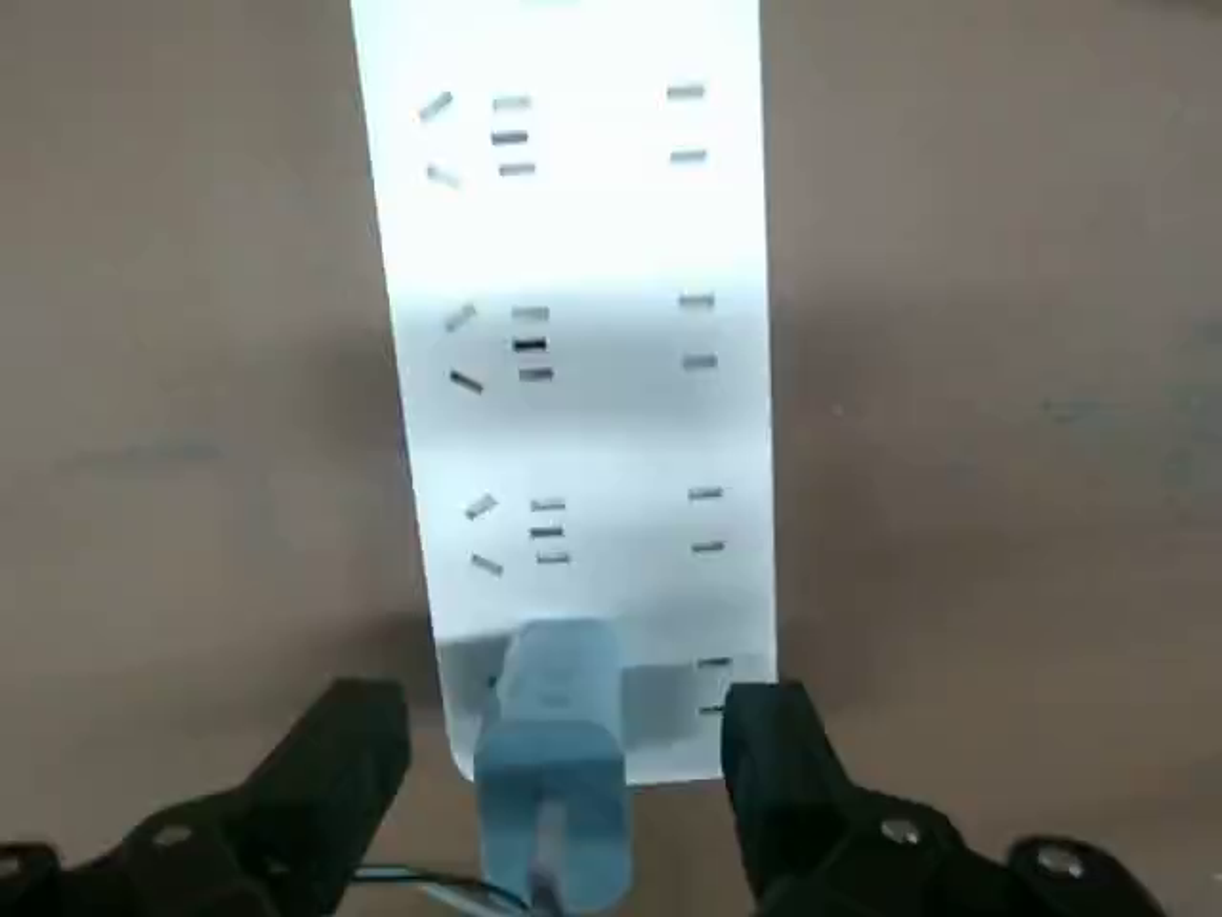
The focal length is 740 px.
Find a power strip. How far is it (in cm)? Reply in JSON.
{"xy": [573, 346], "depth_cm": 15.7}
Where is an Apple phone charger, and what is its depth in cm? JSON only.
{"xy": [554, 757], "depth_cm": 13.2}
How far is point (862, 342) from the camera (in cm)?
18.1
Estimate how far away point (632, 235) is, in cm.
15.3
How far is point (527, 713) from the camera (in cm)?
13.4
